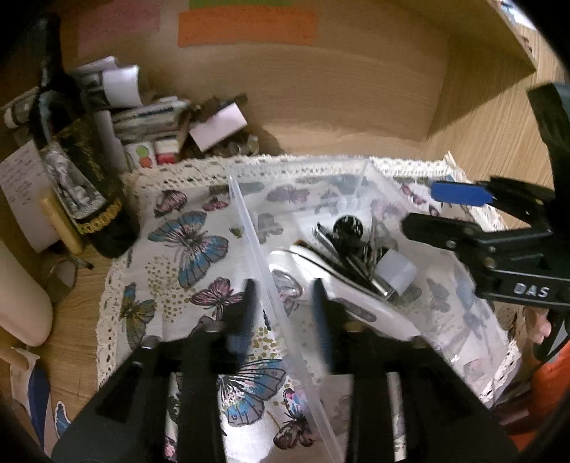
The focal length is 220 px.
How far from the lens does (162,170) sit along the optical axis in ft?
0.75

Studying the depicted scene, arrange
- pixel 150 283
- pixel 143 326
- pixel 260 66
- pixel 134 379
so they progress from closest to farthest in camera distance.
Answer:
pixel 134 379 → pixel 143 326 → pixel 150 283 → pixel 260 66

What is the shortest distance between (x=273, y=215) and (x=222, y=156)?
0.332 feet

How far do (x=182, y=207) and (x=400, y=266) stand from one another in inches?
9.71

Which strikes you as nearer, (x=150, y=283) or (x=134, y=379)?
(x=134, y=379)

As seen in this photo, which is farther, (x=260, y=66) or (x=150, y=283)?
(x=260, y=66)

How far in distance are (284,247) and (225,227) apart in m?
0.07

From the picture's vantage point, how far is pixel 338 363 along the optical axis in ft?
0.23

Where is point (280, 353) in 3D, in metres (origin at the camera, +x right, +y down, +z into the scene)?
(-0.004, 0.098, 0.155)

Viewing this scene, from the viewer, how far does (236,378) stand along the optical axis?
0.13m

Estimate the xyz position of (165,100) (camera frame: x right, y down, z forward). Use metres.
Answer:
(-0.153, -0.167, 0.213)

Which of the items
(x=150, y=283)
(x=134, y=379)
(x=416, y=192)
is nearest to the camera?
(x=134, y=379)

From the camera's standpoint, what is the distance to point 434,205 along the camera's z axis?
0.31 metres

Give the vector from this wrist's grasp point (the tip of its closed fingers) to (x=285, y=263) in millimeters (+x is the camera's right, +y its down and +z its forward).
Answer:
(1, -10, 38)

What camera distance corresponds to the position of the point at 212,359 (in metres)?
0.07

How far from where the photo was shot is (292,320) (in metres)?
0.18

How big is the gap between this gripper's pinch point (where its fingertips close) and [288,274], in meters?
0.04

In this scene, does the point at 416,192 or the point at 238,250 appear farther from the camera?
the point at 416,192

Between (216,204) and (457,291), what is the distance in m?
0.32

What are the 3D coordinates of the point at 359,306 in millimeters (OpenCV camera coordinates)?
(59, 60, 158)

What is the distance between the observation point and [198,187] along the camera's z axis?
0.832 feet

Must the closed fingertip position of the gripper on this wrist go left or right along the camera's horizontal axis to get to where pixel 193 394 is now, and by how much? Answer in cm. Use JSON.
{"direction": "left", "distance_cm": 2.8}

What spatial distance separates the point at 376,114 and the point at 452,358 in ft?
1.36

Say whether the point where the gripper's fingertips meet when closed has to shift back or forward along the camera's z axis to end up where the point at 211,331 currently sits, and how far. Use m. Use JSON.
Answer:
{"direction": "back", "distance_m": 0.049}

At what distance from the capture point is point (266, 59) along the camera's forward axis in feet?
0.83

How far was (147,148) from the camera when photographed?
0.20m

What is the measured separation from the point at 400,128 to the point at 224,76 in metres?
0.36
